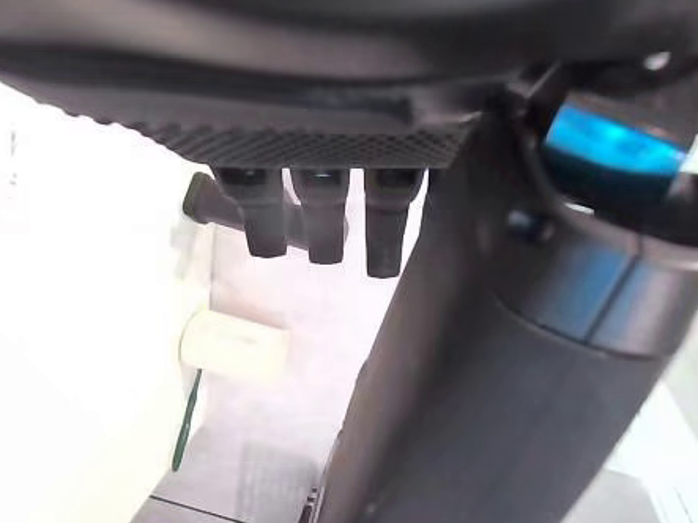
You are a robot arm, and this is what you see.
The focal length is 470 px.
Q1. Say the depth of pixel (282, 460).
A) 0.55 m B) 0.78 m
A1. B

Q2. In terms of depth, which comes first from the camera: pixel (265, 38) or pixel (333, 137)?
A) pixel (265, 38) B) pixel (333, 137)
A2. A

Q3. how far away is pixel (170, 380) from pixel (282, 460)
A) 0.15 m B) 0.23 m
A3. B

